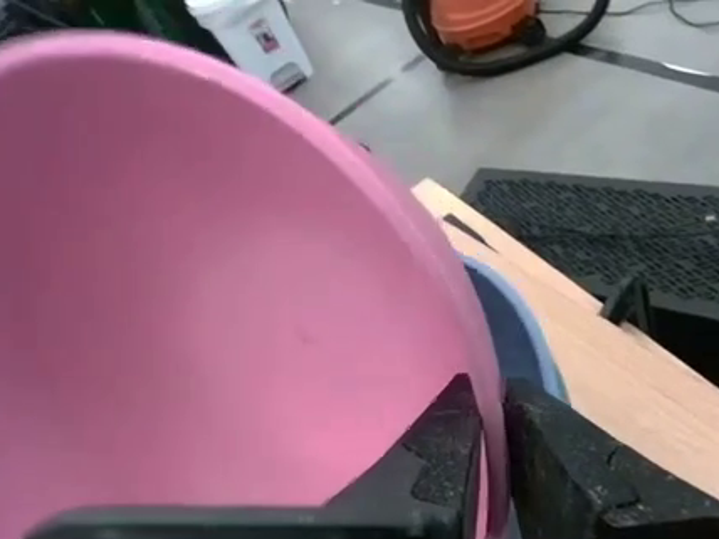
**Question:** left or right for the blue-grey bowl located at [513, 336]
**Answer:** right

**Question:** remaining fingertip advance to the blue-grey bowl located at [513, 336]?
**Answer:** roughly 7.2 cm

